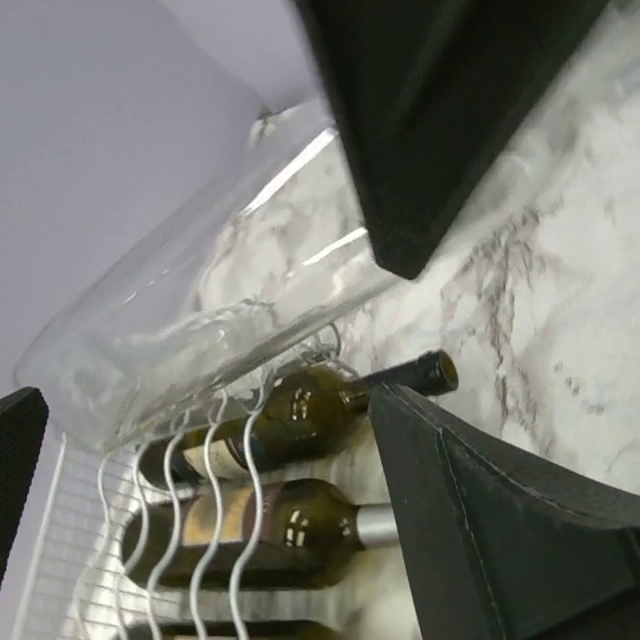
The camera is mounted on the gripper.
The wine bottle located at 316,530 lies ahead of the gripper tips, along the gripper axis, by 2.2 inches.
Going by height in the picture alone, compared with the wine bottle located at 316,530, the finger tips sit higher.
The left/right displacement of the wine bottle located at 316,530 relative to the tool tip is 2.3 inches right.
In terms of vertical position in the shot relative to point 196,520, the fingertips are further up.
